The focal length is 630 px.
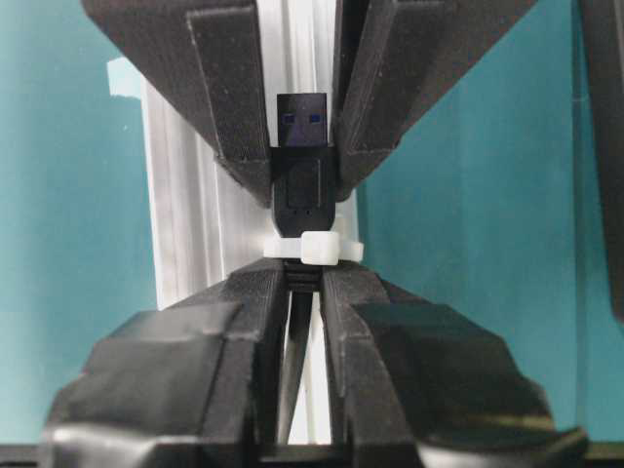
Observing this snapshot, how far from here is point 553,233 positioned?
0.22m

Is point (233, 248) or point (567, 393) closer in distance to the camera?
point (233, 248)

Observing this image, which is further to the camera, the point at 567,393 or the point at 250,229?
the point at 567,393

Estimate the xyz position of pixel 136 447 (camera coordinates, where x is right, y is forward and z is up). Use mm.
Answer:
(-16, 60, -19)

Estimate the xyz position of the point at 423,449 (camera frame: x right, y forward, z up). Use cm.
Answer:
(1.1, 6.2, -2.0)

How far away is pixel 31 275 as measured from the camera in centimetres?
20.2

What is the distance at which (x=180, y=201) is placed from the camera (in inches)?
7.37

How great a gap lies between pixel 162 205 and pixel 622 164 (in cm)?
15.1

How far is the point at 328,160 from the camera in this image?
0.479ft

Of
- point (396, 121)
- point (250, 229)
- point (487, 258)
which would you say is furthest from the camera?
point (487, 258)

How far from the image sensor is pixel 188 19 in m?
0.07

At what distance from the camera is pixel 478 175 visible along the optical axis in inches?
8.55

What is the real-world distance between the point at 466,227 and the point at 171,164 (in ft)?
0.33

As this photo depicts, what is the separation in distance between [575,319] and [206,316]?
6.89 inches

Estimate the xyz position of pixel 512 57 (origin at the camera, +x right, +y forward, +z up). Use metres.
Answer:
(0.069, 0.215, 0.063)

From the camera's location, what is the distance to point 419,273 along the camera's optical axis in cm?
21.8

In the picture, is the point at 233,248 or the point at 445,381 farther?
the point at 233,248

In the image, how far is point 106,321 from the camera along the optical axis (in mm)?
206

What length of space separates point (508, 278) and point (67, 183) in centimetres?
15.1

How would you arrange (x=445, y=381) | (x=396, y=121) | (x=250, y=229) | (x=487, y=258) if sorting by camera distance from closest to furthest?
(x=445, y=381) → (x=396, y=121) → (x=250, y=229) → (x=487, y=258)

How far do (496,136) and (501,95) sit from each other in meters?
0.01

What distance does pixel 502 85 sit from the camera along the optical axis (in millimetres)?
215
